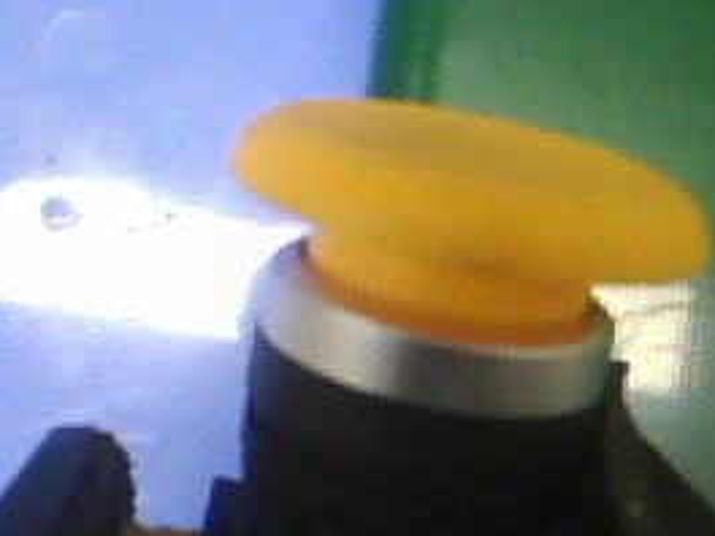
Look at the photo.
camera depth of the point at (675,445) (cm): 17
button pixel: (415,442)
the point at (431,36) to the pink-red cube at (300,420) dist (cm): no pink-red cube in this image
the point at (496,128) depth estimate (cm): 12
